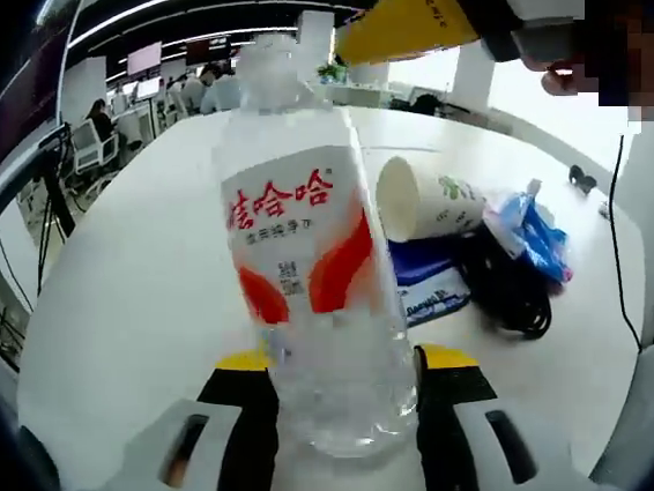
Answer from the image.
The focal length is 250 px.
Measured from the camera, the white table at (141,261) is 184 mm away.
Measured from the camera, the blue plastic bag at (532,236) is 174 mm away.
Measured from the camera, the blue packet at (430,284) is 175 mm away.
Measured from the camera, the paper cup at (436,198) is 181 mm away.
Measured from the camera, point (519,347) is 133 mm away.
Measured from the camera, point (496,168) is 478 mm away.
